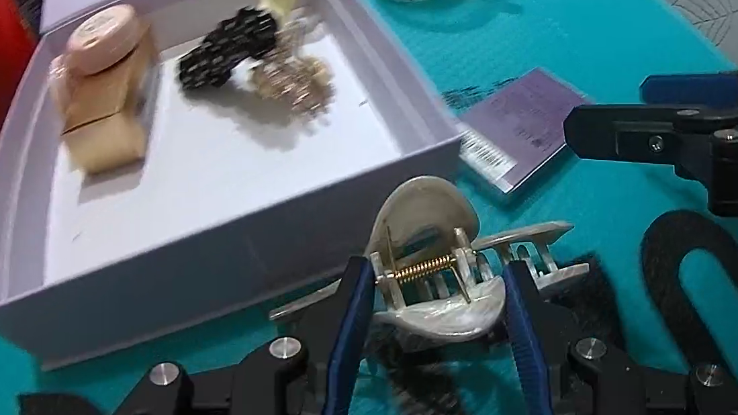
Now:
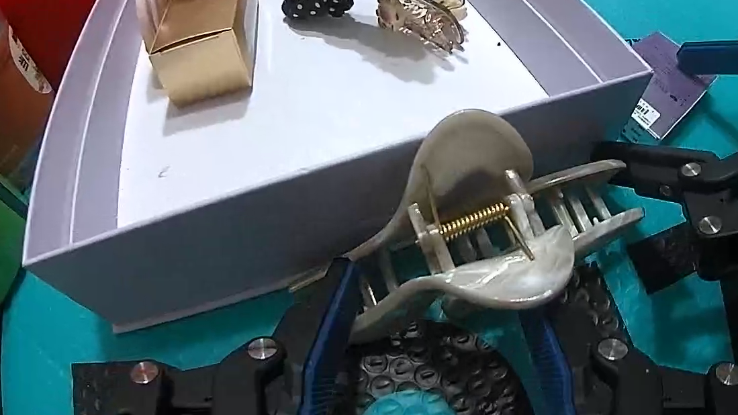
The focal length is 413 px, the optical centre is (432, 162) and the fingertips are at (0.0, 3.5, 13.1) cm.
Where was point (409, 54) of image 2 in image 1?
[276, 121]
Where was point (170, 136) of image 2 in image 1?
[82, 205]
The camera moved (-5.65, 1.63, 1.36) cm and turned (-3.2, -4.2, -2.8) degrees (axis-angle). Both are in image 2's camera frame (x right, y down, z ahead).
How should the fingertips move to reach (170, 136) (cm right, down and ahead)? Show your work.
Match in image 1: (82, 205)
Lens distortion: too large to triangulate
Estimated depth ~ 17.1 cm
Right of the camera ~ -12.8 cm
Down from the camera ~ -1.3 cm
Offset = (right, down, depth) - fingertips = (-12.8, -1.3, 17.1) - (0.0, 3.5, 13.1) = (-12.8, -4.8, 4.0) cm
If I closed now, would that point be between the fingertips? no
